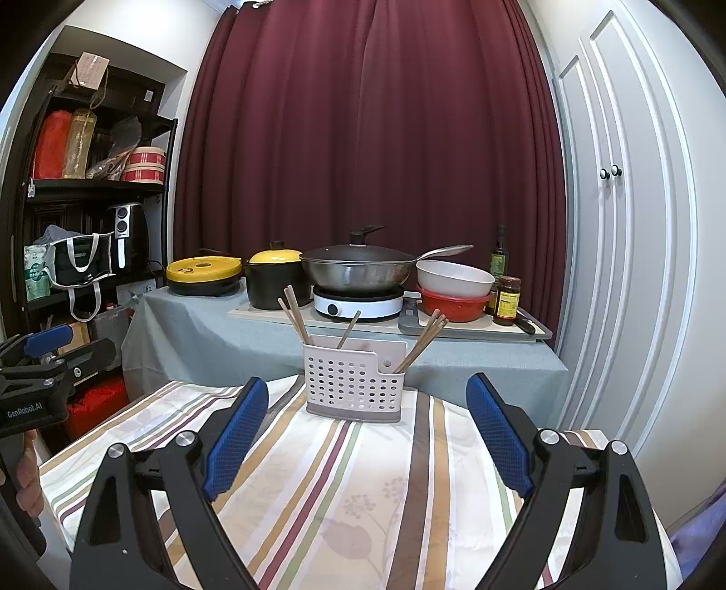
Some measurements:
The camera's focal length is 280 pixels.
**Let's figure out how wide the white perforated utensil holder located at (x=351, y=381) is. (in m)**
approx. 0.181 meters

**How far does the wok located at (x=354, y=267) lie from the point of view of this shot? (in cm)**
approx. 65.1 centimeters

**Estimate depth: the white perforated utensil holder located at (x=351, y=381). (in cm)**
approx. 48.6 centimeters

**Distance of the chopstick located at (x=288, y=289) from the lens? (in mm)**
approx. 467 millimeters

